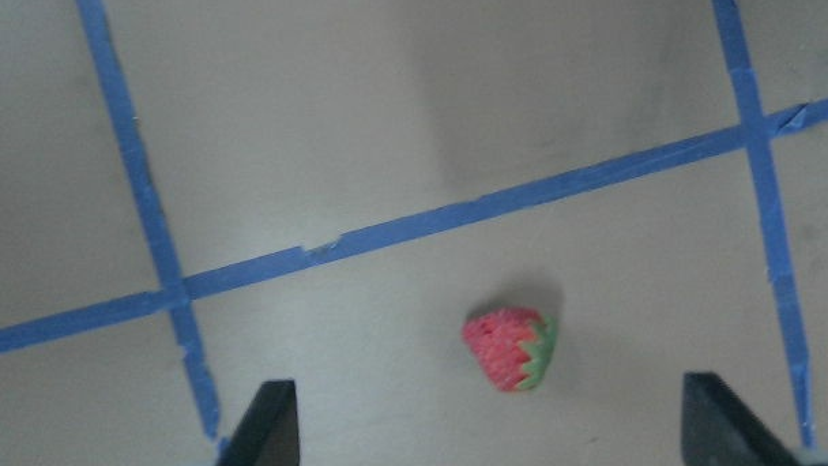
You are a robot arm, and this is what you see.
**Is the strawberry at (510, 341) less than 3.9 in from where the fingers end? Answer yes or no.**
yes

